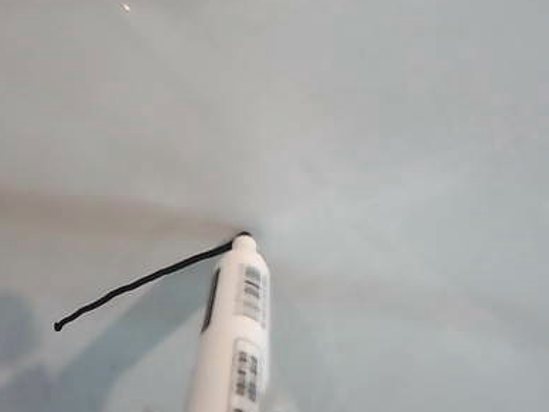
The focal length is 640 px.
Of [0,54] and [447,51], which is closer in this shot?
[447,51]

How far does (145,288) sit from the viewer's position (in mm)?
232

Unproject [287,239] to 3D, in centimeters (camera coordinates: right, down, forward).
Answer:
(0.4, 1.0, 19.6)

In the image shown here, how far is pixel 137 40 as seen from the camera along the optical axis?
0.200m

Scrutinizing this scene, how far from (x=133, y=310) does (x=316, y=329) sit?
0.074m

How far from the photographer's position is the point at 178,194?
0.693 ft

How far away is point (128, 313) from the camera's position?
0.240 metres

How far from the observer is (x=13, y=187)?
249mm

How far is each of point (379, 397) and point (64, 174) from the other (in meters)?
0.133

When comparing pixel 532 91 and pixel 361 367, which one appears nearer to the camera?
pixel 532 91

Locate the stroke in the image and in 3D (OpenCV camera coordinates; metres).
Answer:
(147, 279), at (-0.045, 0.026, 0.229)

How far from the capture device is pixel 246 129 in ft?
0.625

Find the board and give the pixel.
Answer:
(449, 57)

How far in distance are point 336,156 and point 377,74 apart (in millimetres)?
26

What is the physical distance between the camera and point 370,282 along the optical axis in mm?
187

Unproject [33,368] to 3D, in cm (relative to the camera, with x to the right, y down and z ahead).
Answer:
(-10.2, 6.9, 27.6)

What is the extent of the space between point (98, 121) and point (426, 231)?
0.116m

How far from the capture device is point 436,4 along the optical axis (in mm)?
158
